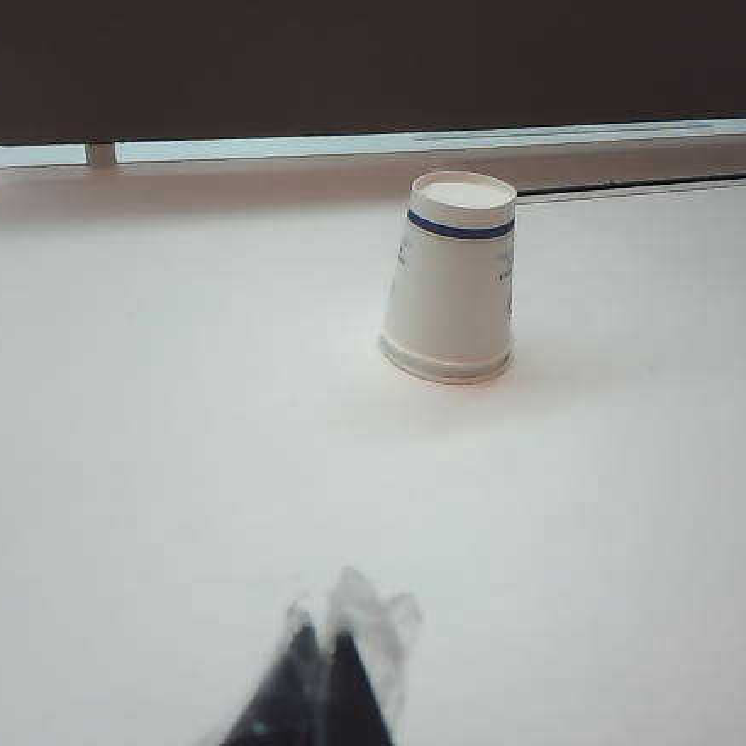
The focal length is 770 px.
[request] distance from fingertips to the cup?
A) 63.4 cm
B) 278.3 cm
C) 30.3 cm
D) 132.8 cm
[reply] C
